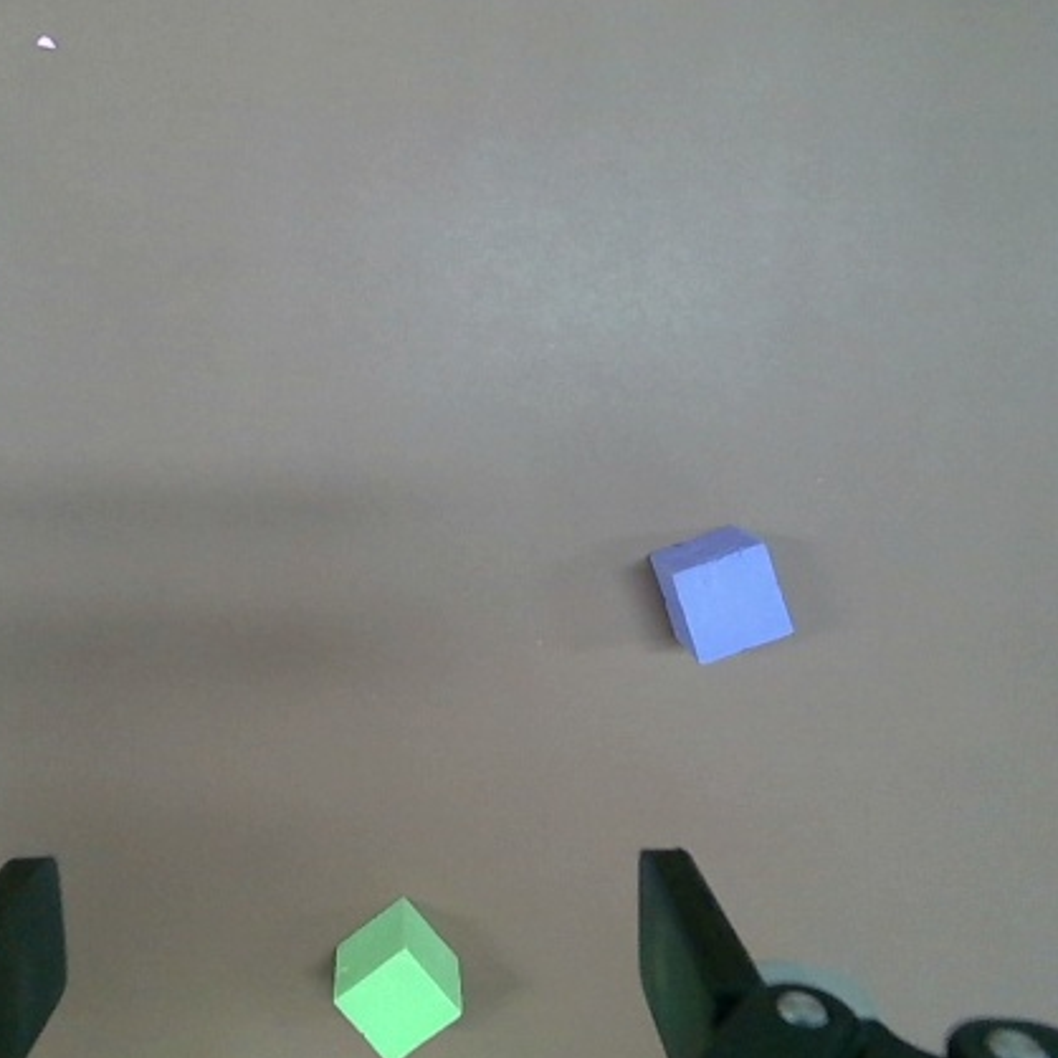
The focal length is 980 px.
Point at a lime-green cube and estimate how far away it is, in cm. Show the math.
Pixel: (398, 978)
Endpoints: (355, 932), (438, 1031)
Size in pixels = sqrt((438 - 355)^2 + (1031 - 932)^2) = 129 px
Physical size: about 8.3 cm
Distance = focal length * physical size / size in pixels = 980 * 8.3 / 129 = 63.1 cm
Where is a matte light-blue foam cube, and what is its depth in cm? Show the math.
Pixel: (720, 580)
Endpoints: (702, 534), (741, 652)
Size in pixels = sqrt((741 - 702)^2 + (652 - 534)^2) = 124 px
Physical size: about 7.7 cm
Distance = focal length * physical size / size in pixels = 980 * 7.7 / 124 = 60.9 cm
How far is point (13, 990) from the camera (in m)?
0.132
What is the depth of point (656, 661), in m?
0.642
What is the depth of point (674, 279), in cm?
60.5
